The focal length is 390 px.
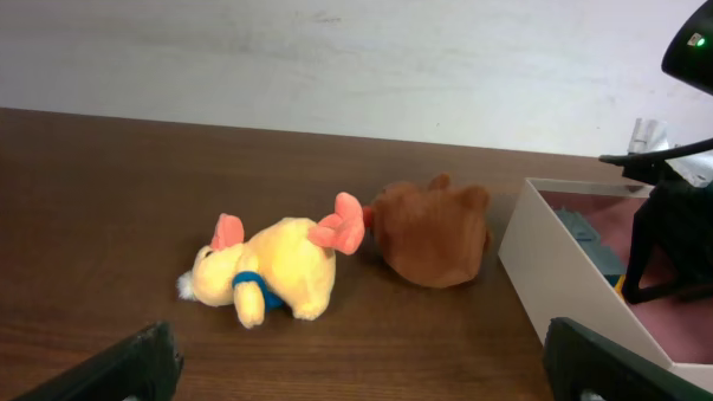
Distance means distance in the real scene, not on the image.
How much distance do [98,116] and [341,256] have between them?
50.3cm

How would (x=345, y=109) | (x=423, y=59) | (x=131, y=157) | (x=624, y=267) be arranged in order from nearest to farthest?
1. (x=624, y=267)
2. (x=131, y=157)
3. (x=423, y=59)
4. (x=345, y=109)

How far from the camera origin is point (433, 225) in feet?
1.064

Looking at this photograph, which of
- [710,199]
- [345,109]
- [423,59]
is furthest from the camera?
[345,109]

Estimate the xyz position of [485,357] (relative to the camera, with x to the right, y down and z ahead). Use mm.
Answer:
(99, 121, 291)

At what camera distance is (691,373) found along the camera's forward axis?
0.188m

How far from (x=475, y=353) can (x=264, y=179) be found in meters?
0.324

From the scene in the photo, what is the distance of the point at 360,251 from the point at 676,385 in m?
0.332

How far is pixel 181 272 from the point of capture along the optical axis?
1.126ft

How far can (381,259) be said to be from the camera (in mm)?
380

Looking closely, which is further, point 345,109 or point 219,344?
point 345,109

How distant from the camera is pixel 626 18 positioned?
538 mm

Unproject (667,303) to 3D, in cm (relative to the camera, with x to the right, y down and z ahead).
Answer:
(28.5, 9.4, 33.9)

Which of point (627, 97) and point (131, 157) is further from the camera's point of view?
point (627, 97)

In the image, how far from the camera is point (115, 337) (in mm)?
282

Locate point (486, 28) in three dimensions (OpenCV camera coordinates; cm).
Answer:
(18.8, -24.7, 54.9)

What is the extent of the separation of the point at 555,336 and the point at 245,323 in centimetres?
22.6

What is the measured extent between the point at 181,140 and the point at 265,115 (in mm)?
132

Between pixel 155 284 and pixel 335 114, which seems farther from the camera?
pixel 335 114

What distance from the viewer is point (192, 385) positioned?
256 mm

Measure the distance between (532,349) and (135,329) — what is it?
12.15 inches

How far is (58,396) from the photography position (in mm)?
61

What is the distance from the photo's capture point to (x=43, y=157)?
494 millimetres
